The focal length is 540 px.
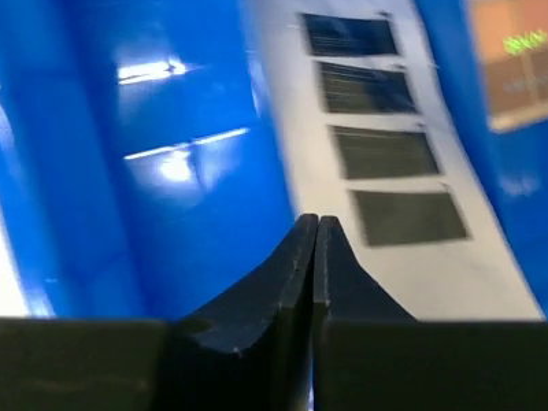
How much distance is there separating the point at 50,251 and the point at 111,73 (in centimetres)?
9.8

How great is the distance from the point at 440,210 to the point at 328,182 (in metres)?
0.050

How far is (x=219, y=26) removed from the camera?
24.6 centimetres

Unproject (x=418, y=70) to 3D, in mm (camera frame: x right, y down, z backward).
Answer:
(66, -62, -238)

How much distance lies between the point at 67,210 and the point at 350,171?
0.109m

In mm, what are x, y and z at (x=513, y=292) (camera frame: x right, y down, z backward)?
(92, 34, -202)

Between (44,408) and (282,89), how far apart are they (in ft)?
0.673

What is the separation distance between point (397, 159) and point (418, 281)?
5.4cm

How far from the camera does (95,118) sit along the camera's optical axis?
0.251 metres

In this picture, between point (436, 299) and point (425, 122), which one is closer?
point (436, 299)

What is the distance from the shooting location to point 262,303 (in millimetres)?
87

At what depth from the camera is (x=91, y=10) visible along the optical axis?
242mm

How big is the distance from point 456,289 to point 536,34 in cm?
12.6

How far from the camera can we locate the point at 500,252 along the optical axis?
0.214 meters

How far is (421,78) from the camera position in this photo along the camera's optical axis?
238mm

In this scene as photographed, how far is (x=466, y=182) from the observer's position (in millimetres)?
228

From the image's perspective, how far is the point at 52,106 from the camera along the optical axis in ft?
0.688

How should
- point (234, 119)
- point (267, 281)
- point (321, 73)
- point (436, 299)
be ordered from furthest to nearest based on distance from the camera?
point (234, 119) → point (321, 73) → point (436, 299) → point (267, 281)

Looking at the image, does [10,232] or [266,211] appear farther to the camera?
[266,211]

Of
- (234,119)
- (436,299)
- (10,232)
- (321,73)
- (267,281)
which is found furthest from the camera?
(234,119)

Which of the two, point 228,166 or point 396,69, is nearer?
point 396,69

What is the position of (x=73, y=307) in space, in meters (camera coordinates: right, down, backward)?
(-0.066, 0.033, -0.191)

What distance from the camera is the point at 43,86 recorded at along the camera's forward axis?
205 mm
